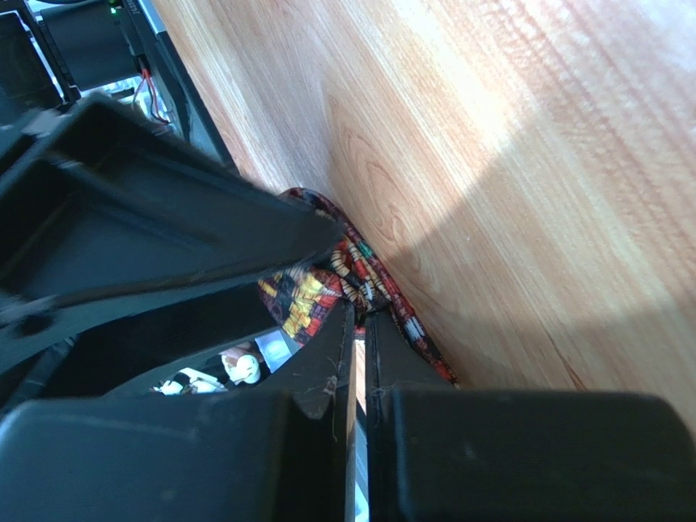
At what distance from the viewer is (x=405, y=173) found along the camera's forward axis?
105 mm

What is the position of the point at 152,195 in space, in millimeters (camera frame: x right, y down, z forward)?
(-57, -19, 138)

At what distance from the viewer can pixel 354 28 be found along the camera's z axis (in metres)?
0.098

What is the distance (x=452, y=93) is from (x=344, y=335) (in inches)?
2.30

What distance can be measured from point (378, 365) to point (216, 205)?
0.247 feet

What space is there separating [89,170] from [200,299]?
0.206ft

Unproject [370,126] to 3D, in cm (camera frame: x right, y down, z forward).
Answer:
(0.5, -3.2, 11.1)

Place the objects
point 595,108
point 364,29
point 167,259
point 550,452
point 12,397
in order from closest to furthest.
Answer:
point 550,452
point 595,108
point 364,29
point 167,259
point 12,397

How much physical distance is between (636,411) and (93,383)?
0.561 ft

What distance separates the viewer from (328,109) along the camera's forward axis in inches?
5.09

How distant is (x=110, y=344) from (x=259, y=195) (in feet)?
0.262

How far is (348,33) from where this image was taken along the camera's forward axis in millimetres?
101

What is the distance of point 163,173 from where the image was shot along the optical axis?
143mm

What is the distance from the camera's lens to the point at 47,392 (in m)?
0.160

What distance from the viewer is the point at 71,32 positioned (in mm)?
365

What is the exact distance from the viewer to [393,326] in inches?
4.55

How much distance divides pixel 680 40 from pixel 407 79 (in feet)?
0.167

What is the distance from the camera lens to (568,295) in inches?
2.88

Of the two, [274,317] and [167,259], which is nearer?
[167,259]

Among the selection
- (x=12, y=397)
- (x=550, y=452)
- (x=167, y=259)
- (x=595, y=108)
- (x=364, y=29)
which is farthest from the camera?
(x=12, y=397)

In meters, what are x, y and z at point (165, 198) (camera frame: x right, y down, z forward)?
(-0.053, -0.018, 0.139)

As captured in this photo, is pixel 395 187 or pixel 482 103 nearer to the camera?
pixel 482 103
